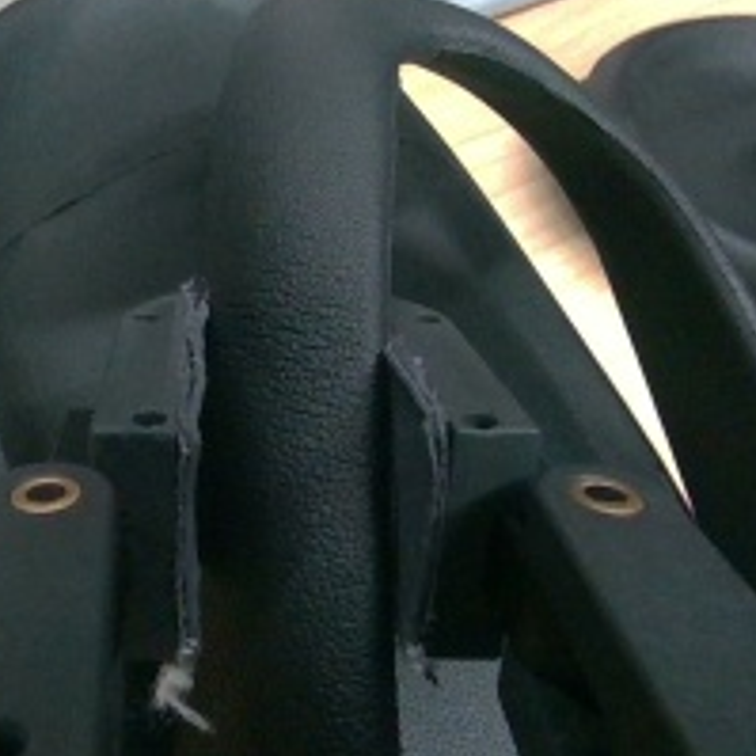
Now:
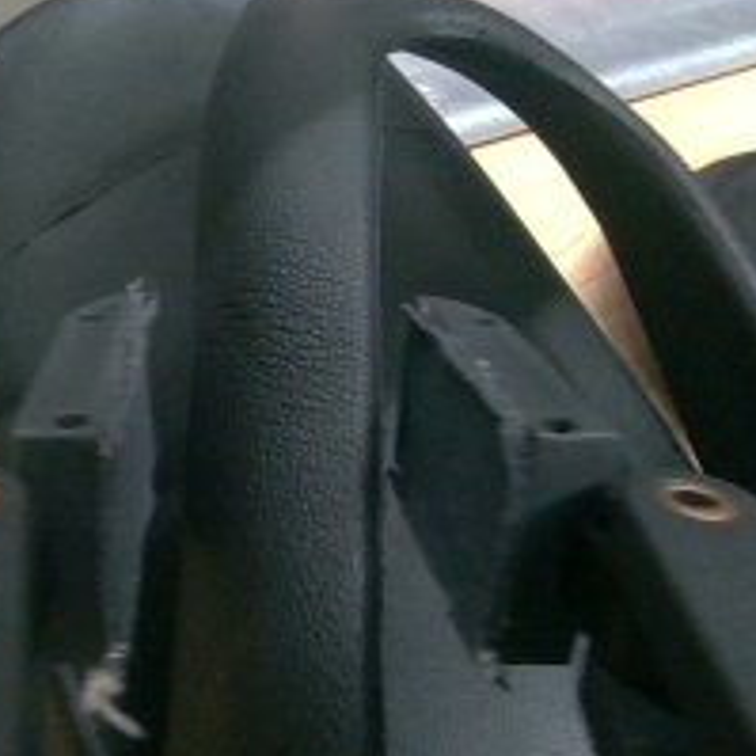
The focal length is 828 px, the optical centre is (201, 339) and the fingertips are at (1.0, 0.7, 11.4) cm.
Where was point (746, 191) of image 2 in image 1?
[660, 55]
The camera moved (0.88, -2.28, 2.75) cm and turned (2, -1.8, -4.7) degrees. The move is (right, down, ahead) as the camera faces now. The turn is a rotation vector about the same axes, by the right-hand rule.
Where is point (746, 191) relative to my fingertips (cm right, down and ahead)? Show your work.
Same point in image 1: (660, 55)
Lens distortion: small
Without the rotation = (660, 55) rotated by (-2, 1.8, 4.7) degrees = (710, 122)
Parallax in y = 122 - 191 = -69 px
Pixels from centre = 122 - 339 = -217 px
Depth = (focal length * move down - pixels from centre * move ahead) / parallax = (828 * (-2.28) - (-217) * 2.75) / (-69) = (-1887.84 - (-596.75)) / (-69) = -1291.09 / (-69) = 18.7 cm
Right of the camera = (x - centre x) * depth / focal length = (746 - 201) * 18.7 / 828 = 12.3 cm
Down from the camera = (y - centre y) * depth / focal length = (191 - 339) * 18.7 / 828 = -3.3 cm
Offset = (right, down, depth) - fingertips = (12.3, -3.3, 18.7) - (1.0, 0.7, 11.4) = (11.3, -4.0, 7.3) cm
Is that point where the fingertips would close? no
